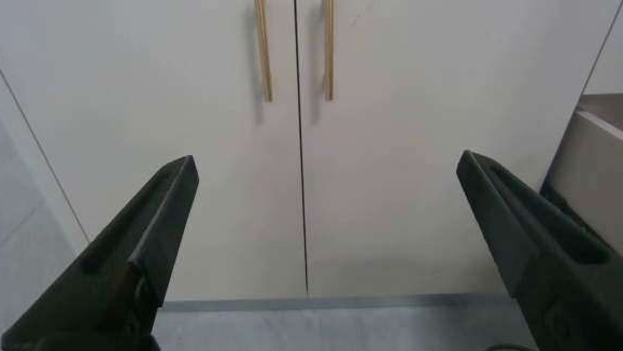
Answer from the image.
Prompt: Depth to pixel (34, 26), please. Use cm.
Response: About 41.9 centimeters.

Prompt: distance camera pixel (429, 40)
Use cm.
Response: About 46.4 centimeters.

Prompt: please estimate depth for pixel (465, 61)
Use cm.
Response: About 48.3 centimeters.

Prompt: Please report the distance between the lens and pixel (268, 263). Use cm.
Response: About 69.3 centimeters.

